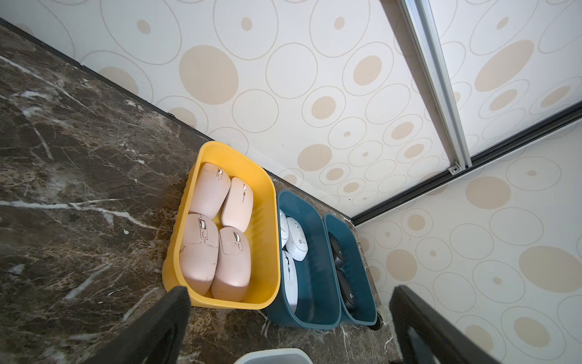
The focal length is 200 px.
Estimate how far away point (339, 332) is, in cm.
45.8
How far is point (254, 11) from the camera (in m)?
0.324
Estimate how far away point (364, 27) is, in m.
0.363
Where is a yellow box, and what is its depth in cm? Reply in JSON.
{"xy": [261, 233], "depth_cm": 38.1}
